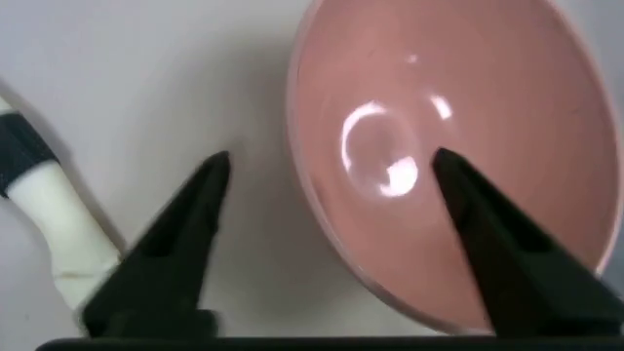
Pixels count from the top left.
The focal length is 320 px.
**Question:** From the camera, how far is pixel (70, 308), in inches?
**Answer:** 5.5 in

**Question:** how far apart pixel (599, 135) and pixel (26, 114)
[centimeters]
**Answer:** 25.7 cm

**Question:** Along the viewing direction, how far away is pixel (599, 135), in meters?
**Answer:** 0.140 m

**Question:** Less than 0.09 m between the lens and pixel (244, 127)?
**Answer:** Nope

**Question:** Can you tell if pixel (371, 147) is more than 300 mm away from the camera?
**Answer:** Nope

